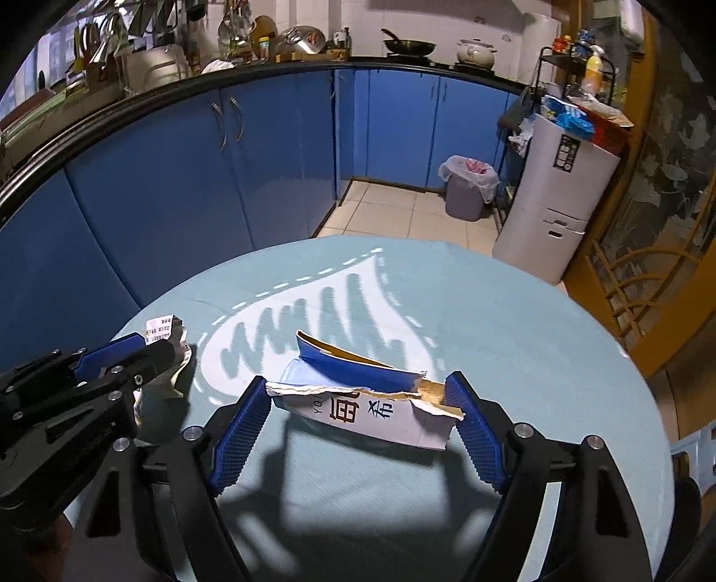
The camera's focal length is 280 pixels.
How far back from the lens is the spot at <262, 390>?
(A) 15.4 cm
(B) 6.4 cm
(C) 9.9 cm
C

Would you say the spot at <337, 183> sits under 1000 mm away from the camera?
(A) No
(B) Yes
A

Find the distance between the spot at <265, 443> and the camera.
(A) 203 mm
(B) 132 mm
B

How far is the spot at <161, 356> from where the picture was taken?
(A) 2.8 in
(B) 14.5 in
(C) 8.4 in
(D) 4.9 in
D

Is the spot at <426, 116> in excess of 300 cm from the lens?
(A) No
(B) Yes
A

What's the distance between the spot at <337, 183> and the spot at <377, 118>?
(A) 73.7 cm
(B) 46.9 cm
B

